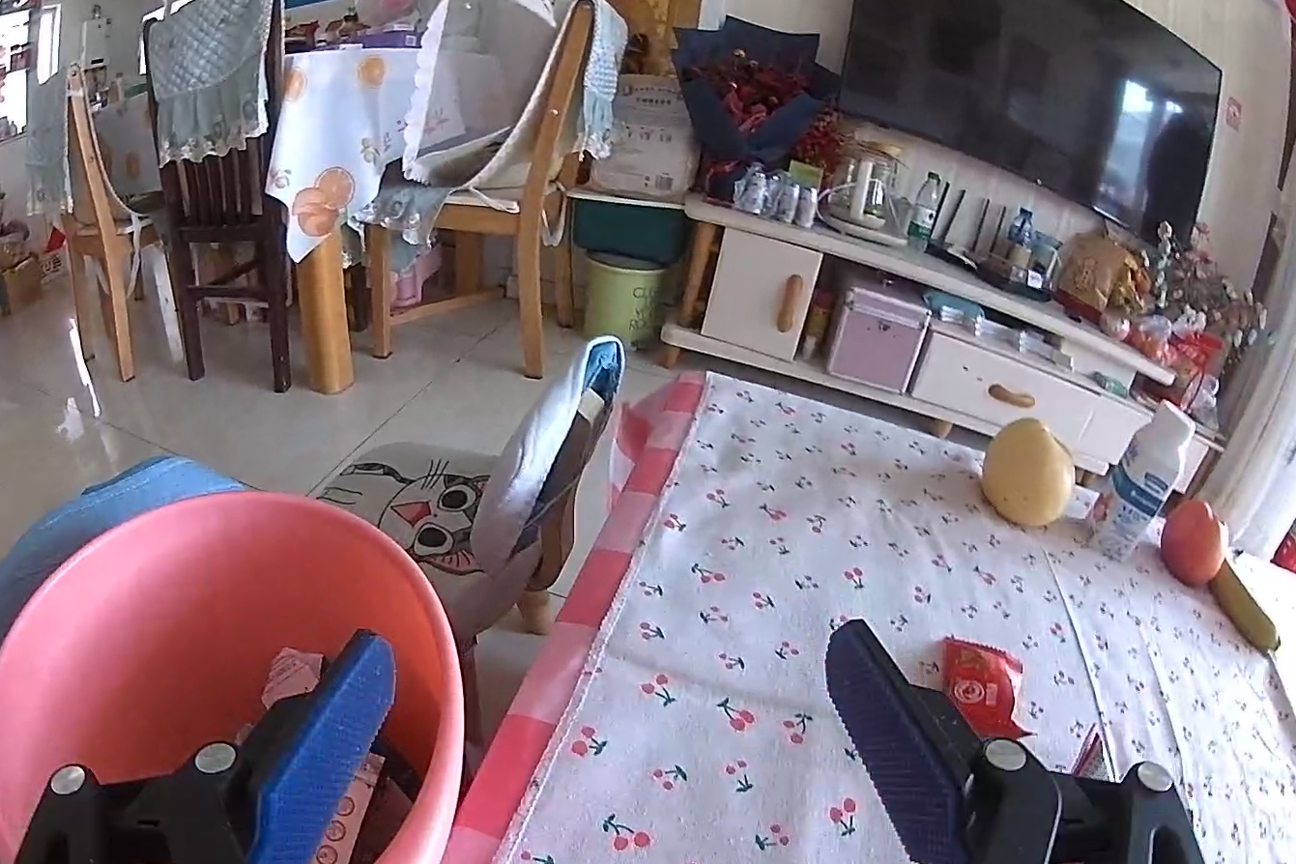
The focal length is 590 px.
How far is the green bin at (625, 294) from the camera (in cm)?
159.0
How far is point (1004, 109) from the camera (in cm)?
109.6
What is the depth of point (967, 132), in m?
1.175
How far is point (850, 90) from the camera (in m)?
1.216
